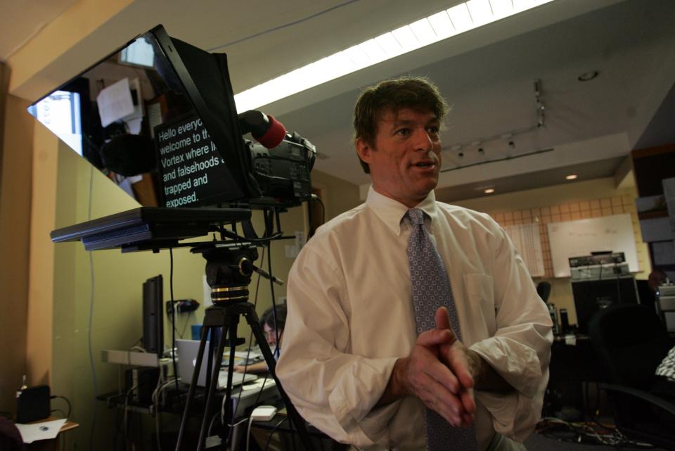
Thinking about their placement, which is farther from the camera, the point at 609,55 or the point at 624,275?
the point at 624,275

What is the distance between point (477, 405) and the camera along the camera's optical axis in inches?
37.7

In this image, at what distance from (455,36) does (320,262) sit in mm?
1859

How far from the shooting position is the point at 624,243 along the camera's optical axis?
5949 mm

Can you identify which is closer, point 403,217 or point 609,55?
point 403,217

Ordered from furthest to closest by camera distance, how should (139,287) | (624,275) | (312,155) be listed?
(624,275) > (139,287) > (312,155)

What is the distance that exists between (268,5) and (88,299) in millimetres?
2130

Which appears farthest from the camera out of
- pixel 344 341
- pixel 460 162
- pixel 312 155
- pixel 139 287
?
pixel 460 162

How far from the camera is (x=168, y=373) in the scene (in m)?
2.42

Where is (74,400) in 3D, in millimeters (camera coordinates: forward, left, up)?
(2375, 1622, -1082)

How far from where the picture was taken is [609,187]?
6113 millimetres

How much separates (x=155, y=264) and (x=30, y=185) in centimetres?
95

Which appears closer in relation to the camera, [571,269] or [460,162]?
[571,269]

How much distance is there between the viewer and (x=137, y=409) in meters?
2.21

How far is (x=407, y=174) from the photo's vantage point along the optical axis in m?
1.08

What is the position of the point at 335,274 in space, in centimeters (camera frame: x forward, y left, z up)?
(101, 1, -13)

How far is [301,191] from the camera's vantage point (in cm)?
121

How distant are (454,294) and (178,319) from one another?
102 inches

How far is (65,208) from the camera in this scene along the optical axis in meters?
2.45

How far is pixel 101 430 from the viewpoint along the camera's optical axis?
2451 mm

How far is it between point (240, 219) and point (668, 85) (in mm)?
3727

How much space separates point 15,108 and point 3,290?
1213 mm

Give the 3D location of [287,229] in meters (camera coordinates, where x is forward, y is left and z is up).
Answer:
(4.70, 0.61, -0.05)
